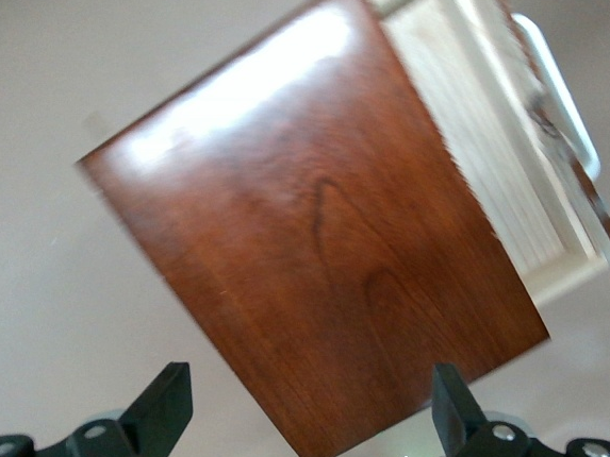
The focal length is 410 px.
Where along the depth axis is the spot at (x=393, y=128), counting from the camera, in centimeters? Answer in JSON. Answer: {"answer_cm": 31.9}
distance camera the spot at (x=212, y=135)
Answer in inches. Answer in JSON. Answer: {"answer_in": 12.8}
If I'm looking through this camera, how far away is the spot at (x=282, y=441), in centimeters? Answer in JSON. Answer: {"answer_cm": 61.5}
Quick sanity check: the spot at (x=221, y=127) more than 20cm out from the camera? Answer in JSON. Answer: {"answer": true}
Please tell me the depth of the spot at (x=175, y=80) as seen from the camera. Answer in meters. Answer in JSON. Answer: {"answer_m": 0.518}
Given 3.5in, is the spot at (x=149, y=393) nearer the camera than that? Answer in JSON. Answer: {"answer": false}
